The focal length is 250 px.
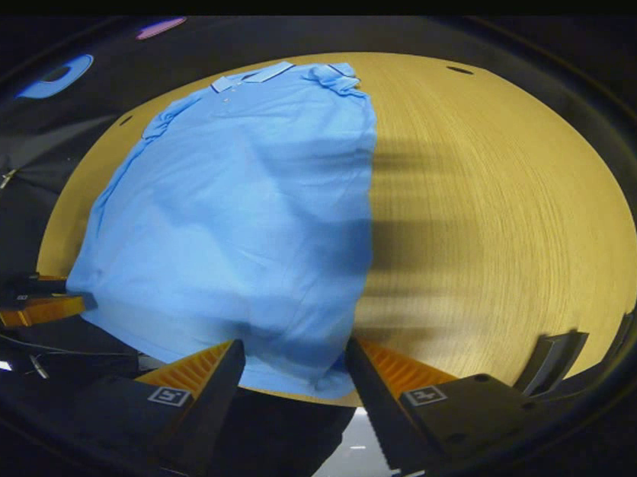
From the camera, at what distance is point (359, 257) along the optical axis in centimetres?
16.2

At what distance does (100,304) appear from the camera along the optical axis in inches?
7.43

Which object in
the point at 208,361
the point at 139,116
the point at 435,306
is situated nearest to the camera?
the point at 208,361

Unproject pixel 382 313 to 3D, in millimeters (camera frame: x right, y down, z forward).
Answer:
(42, 53, 144)

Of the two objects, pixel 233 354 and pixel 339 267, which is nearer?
pixel 233 354

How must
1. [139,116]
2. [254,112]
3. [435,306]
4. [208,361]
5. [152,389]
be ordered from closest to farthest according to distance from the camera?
[152,389] → [208,361] → [435,306] → [254,112] → [139,116]

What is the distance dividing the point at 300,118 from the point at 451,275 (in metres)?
0.23

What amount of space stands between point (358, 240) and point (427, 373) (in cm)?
10.8

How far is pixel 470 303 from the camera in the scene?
132 millimetres

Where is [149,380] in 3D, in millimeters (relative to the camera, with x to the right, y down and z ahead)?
(-70, 68, 67)

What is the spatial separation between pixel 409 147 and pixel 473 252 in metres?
0.11

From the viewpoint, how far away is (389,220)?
0.553 feet

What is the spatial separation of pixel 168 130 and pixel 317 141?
274 mm

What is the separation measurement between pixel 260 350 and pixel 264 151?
0.20 m

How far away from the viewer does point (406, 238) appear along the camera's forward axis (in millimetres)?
160

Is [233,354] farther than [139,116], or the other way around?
[139,116]

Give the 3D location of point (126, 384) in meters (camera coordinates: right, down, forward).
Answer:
(-0.071, 0.062, 0.053)

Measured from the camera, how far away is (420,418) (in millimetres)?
50

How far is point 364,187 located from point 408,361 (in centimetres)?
14.1

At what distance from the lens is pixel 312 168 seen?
203 millimetres

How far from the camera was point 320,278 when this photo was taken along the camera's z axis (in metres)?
0.16

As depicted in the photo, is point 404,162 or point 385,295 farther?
point 404,162

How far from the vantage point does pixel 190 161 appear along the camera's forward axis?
0.25 metres
